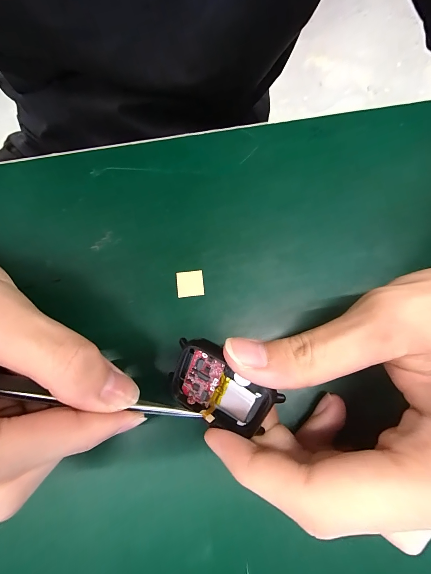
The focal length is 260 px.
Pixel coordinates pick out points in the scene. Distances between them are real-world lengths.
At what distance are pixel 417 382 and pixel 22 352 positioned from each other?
0.136 m

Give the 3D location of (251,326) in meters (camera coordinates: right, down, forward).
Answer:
(0.020, 0.022, 0.149)

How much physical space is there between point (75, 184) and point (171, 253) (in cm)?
8.4

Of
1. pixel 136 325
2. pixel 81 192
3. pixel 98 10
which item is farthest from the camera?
pixel 98 10

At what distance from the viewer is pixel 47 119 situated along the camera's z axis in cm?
32.8

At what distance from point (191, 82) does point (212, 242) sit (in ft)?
0.603

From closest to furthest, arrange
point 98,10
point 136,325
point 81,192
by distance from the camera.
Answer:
point 136,325, point 81,192, point 98,10

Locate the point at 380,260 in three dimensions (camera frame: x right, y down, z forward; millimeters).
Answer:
(99, -16, 156)

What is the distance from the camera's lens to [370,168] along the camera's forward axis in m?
0.179

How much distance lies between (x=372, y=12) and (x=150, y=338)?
6.955 feet

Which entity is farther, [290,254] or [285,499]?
[290,254]

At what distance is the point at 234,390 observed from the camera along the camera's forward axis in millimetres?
112

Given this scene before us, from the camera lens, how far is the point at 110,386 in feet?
0.351

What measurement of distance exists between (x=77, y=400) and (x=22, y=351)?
2.6 centimetres

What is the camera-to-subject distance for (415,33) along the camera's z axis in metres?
1.291

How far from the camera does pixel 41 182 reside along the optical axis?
17.4cm

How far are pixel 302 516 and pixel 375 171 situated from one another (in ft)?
0.642

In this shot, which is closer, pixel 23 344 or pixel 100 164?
pixel 23 344

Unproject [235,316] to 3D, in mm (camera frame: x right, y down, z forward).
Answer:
(11, 17, 150)

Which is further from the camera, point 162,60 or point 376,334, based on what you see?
point 162,60

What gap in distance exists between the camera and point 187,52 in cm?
22.3

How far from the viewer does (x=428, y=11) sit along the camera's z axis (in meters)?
0.202

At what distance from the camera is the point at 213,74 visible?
0.238 metres
